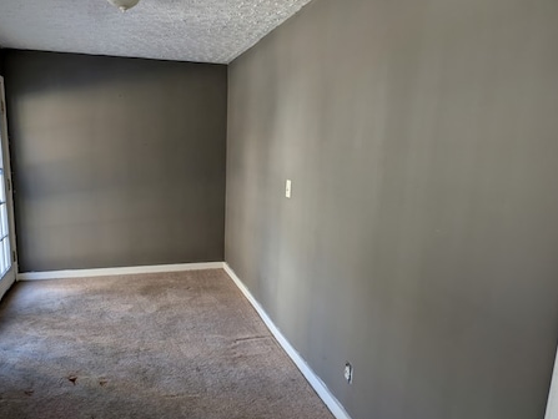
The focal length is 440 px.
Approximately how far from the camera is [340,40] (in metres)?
2.36

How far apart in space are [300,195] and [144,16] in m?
1.57

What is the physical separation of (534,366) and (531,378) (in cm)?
4

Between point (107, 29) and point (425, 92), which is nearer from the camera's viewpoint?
point (425, 92)

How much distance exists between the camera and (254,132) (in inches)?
151

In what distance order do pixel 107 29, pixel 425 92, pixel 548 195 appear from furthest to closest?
pixel 107 29
pixel 425 92
pixel 548 195

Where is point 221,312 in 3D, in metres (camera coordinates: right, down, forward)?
(-0.50, 0.90, 3.77)

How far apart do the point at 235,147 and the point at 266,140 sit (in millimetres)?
1012

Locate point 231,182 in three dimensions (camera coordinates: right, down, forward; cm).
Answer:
(-51, -28, 467)

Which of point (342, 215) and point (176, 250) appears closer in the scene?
point (342, 215)

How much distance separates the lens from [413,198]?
71.2 inches

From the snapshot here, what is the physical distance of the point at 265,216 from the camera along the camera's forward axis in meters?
3.62

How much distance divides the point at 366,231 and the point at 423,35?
85 cm

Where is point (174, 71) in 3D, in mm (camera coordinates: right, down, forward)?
(-1082, -1405, 4557)

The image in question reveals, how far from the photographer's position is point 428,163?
173 centimetres

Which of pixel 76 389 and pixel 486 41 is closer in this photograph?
pixel 486 41

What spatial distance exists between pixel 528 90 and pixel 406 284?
2.75 ft

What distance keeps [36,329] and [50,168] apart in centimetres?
175

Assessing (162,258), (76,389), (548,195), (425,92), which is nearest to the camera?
(548,195)

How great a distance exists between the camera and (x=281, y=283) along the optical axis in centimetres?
327

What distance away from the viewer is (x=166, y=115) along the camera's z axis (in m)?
4.59

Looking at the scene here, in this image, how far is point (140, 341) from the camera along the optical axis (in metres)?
3.14

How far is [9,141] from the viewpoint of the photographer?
4074 millimetres
